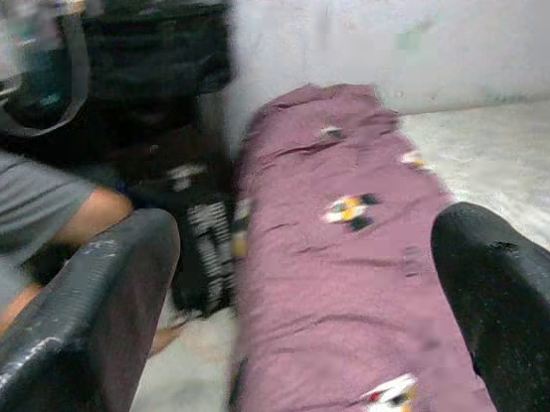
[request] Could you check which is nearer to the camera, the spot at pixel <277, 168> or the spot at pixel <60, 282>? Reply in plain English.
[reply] The spot at pixel <60, 282> is nearer the lens.
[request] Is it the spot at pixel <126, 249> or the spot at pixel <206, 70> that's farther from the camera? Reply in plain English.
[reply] The spot at pixel <206, 70> lies farther out.
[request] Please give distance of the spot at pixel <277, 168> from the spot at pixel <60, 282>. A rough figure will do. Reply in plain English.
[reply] About 1019 mm apart.
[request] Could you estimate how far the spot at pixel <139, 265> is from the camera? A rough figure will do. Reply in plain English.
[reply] About 78 mm.
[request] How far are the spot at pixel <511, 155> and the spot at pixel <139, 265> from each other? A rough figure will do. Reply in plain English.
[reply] About 1169 mm.
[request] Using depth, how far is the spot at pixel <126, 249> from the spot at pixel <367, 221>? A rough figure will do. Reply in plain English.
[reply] My estimate is 780 mm.
